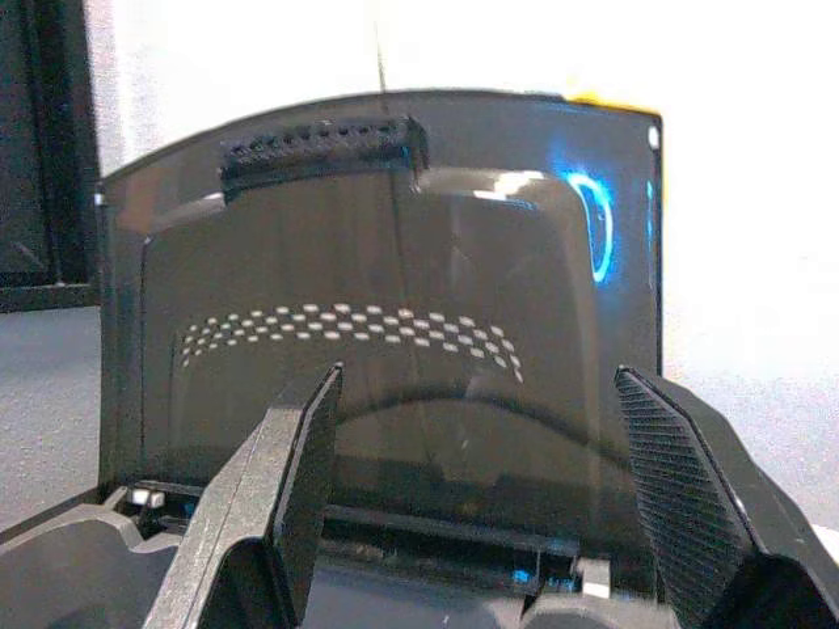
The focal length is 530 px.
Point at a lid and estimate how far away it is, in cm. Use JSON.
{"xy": [450, 243], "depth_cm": 32.8}
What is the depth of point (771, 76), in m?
0.40
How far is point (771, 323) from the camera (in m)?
0.40
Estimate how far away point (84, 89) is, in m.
0.59
